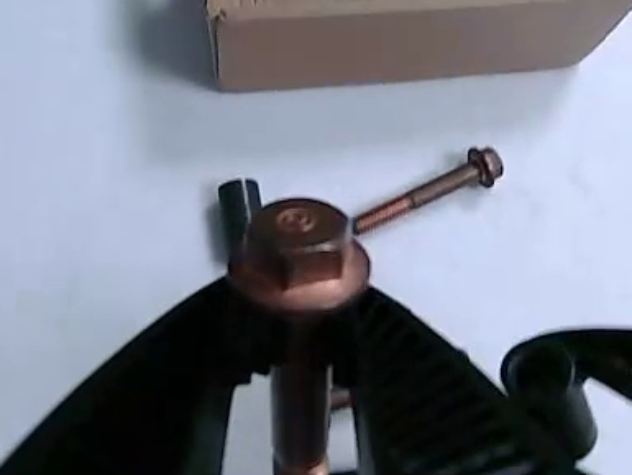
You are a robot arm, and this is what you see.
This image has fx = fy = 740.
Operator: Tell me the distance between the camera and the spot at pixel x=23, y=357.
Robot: 306 mm.
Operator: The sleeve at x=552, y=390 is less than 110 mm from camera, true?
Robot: No.
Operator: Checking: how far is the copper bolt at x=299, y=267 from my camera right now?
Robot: 116 mm.
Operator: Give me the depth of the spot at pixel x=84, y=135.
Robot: 338 mm.
